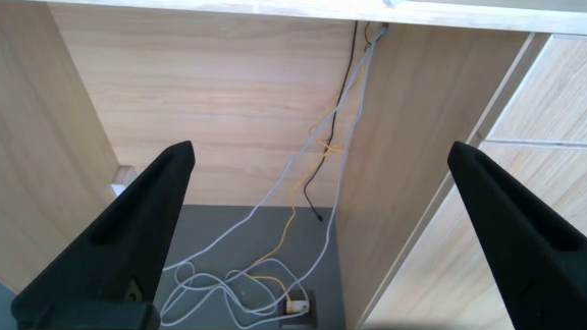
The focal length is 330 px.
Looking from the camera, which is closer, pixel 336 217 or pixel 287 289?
pixel 287 289

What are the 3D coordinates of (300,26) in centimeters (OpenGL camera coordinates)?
(1.7, 32.2, -80.7)

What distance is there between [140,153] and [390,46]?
0.82 m

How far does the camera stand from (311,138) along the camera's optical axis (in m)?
1.04

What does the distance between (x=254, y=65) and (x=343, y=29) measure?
239 mm

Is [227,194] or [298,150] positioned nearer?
[298,150]

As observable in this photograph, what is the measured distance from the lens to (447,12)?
0.26m

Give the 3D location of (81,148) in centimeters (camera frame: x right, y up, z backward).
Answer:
(-55.5, 4.4, -91.5)

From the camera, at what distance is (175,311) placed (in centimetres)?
105.4

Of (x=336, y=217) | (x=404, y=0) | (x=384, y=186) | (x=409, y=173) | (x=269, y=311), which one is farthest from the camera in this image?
(x=336, y=217)

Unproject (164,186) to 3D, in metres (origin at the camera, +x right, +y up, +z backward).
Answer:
(-0.042, -0.007, -0.113)

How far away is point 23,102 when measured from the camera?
0.72 metres

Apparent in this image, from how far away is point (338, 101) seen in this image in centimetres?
94.5

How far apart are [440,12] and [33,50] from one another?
82.7cm

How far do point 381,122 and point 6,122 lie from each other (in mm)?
749

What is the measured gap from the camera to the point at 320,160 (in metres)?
1.11

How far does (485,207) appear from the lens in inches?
4.55

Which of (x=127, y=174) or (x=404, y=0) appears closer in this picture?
(x=404, y=0)

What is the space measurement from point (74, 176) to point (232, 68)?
486 mm

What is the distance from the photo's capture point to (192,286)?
43.29 inches

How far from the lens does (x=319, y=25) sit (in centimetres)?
81.2

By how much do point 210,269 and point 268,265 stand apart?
0.622 feet

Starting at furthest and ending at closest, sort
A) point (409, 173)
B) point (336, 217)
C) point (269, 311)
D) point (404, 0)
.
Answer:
point (336, 217) → point (269, 311) → point (409, 173) → point (404, 0)
